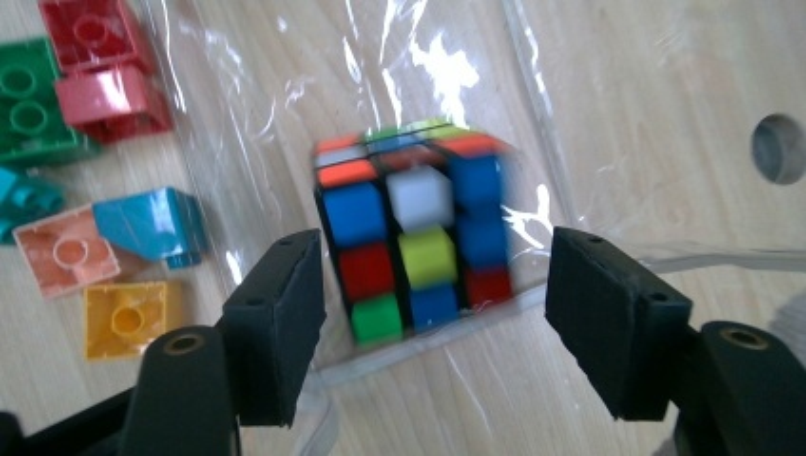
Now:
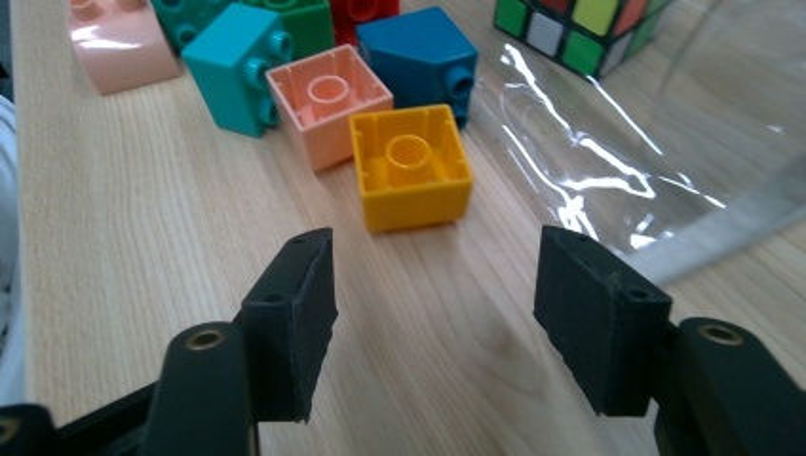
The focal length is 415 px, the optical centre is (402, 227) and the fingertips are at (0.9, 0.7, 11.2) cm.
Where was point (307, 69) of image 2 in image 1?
[51, 230]
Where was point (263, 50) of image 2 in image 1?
[7, 210]
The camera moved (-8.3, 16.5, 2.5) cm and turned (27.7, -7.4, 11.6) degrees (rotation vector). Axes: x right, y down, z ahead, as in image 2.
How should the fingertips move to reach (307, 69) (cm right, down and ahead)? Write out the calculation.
Same point in image 1: (51, 230)
Lens distortion: small
With the camera's turn undone = (51, 230) rotated by (-27.7, 7.4, -11.6) degrees = (114, 511)
Shift in y = 511 − 69 = 442 px
Pixels from centre = 511 − 227 = 284 px
Depth = (focal length × move down − pixels from centre × move ahead) / shift = (415 × 16.5 − 284 × 2.5) / 442 = (6847.5 − 710) / 442 = 6137.5 / 442 = 13.9 cm
Right of the camera = (x − centre x) × depth / focal length = (307 − 402) × 13.9 / 415 = -3.2 cm
Down from the camera = (y − centre y) × depth / focal length = (69 − 227) × 13.9 / 415 = -5.3 cm
From the fingertips = (right, down, depth) − fingertips = (-3.2, -5.3, 13.9) − (0.9, 0.7, 11.2) = (-4.1, -6.0, 2.7) cm
Between the fingers? no
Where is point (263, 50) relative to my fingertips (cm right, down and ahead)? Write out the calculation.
Same point in image 1: (7, 210)
Lens distortion: small
With the camera's turn undone = (7, 210) rotated by (-27.7, 7.4, -11.6) degrees = (76, 495)
Shift in y = 495 − 50 = 445 px
Pixels from centre = 495 − 227 = 268 px
Depth = (focal length × move down − pixels from centre × move ahead) / shift = (415 × 16.5 − 268 × 2.5) / 445 = (6847.5 − 670) / 445 = 6177.5 / 445 = 13.9 cm
Right of the camera = (x − centre x) × depth / focal length = (263 − 402) × 13.9 / 415 = -4.7 cm
Down from the camera = (y − centre y) × depth / focal length = (50 − 227) × 13.9 / 415 = -5.9 cm
From the fingertips = (right, down, depth) − fingertips = (-4.7, -5.9, 13.9) − (0.9, 0.7, 11.2) = (-5.6, -6.6, 2.7) cm
Between the fingers? no
